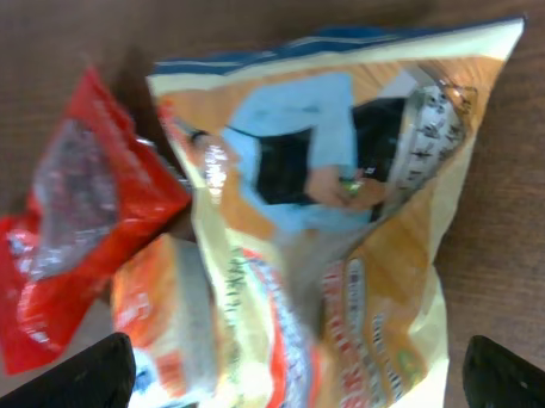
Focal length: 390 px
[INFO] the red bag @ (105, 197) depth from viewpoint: 191 millimetres
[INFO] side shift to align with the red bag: left by 96 millimetres
